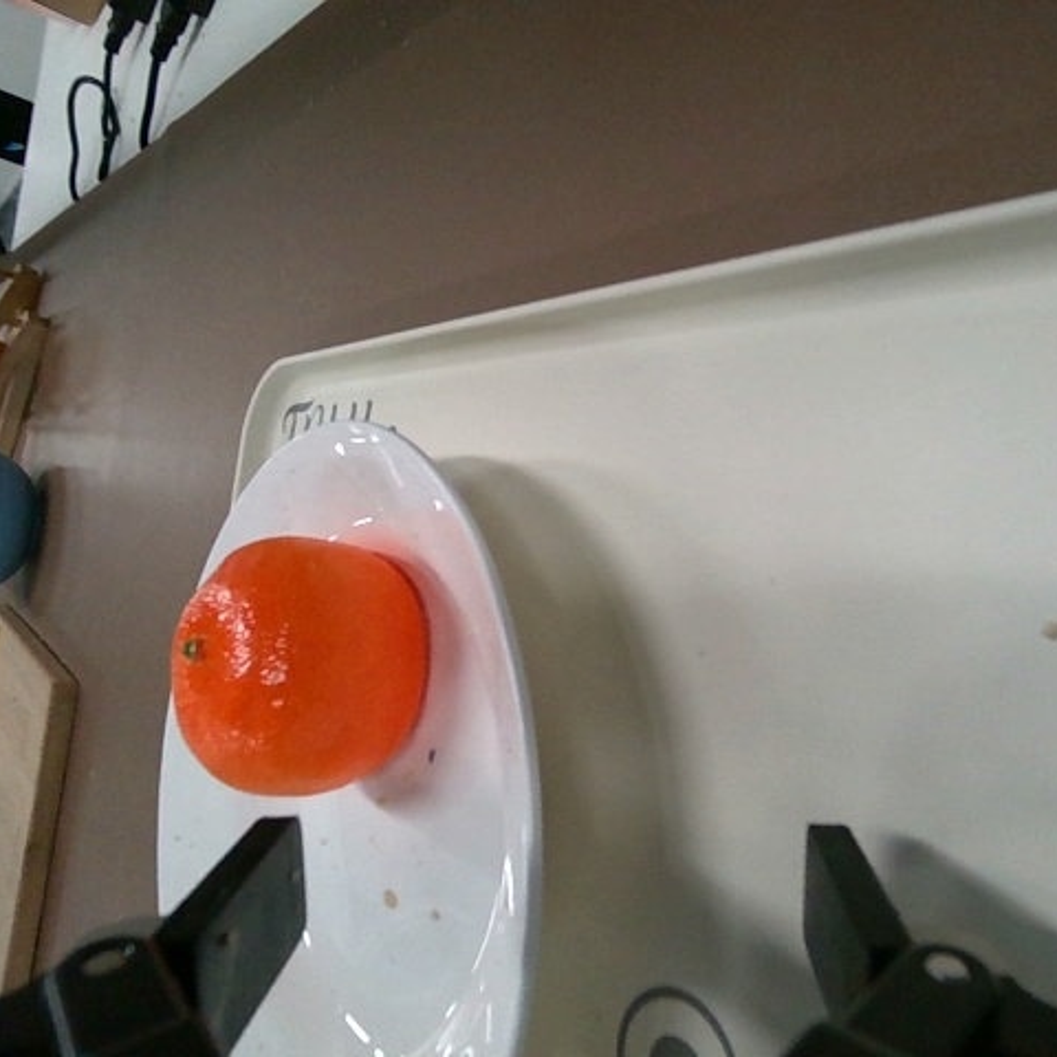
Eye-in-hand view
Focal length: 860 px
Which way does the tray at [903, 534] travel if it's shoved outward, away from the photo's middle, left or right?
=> right
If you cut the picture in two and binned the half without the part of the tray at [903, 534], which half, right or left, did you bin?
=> left
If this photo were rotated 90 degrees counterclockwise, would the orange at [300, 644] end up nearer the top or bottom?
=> bottom
